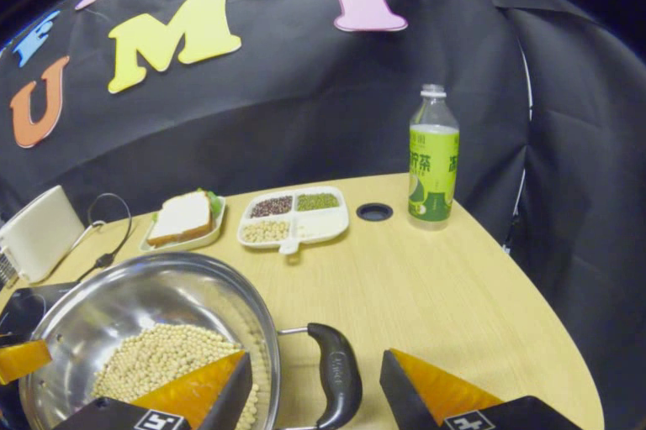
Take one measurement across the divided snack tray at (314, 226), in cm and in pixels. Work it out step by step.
Real size ≈ 16.3 cm
Edges: (238, 228), (348, 214)
Apparent size = √((348 - 238)² + (228 - 214)²) = 111 px
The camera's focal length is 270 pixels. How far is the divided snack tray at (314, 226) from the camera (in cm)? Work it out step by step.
Depth = focal length · real size / apparent size = 270 · 16.3 / 111 = 39.6 cm
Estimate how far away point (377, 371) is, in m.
0.199
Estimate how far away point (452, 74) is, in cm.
46.0
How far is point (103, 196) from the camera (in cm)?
56.3
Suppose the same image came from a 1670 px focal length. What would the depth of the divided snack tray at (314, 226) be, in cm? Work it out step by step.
Depth = focal length · real size / apparent size = 1670 · 16.3 / 111 = 245.2 cm
